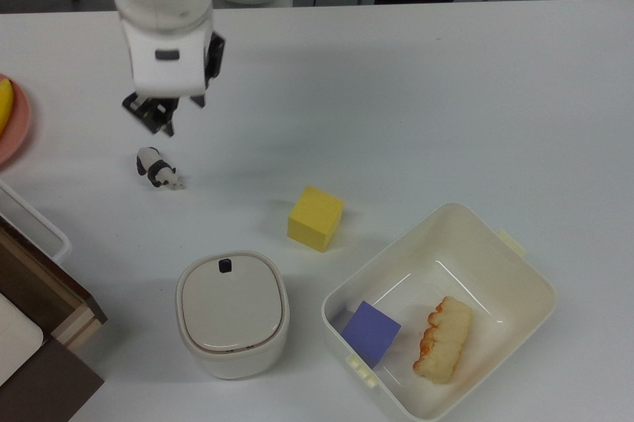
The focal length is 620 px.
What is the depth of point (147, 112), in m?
0.664
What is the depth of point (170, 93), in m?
0.562
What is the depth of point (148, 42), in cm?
55.0
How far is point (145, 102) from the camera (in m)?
0.661
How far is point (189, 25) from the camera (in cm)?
54.9
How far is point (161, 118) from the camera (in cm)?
71.2
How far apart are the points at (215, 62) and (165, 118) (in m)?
0.087
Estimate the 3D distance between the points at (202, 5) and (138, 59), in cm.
7.4
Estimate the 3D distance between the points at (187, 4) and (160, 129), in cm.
23.2
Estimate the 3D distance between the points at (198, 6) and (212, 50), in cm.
16.0
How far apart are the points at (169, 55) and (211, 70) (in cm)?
17.9
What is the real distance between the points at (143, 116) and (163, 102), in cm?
4.7
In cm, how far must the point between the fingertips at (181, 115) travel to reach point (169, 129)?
3.6
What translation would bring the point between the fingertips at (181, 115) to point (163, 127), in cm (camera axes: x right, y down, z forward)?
-1.5, 2.1, -3.3
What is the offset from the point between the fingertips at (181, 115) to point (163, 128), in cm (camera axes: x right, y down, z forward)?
-1.5, 2.2, -3.3
